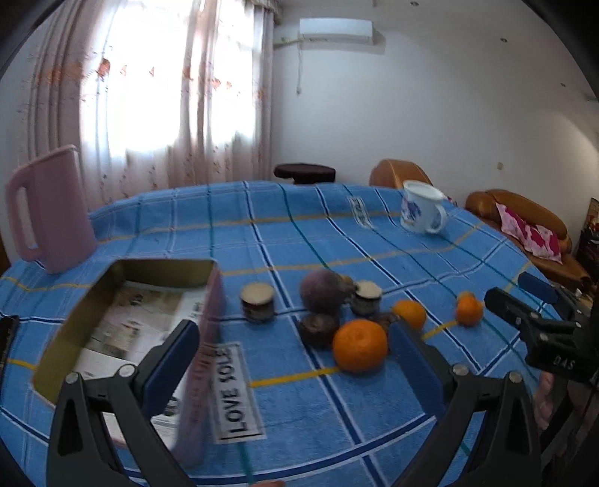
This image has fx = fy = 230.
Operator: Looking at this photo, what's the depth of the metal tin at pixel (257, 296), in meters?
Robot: 0.216 meters
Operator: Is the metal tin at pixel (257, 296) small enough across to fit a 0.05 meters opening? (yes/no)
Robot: Yes
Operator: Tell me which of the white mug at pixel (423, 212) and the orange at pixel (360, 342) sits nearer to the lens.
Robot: The orange
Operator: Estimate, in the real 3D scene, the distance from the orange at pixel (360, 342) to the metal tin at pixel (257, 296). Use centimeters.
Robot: 10.6 centimeters
